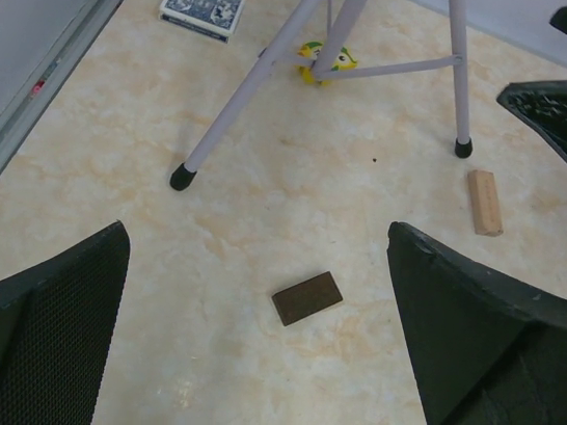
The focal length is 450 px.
If motion from the tripod leg seen at (185, 173)'s position to the silver tripod seen at (277, 53)'s position continued one more equal step, would it end up to the right or left of the silver tripod seen at (277, 53)?
Right.
If I widen the canvas only on the side opposite where the tripod leg seen at (185, 173) lies relative to the gripper, do I extend the right or left edge?
Right.
With pixel rows counted downward from the top edge, which has the smaller row number, the tripod leg seen at (185, 173) or the silver tripod seen at (277, 53)?
The silver tripod.
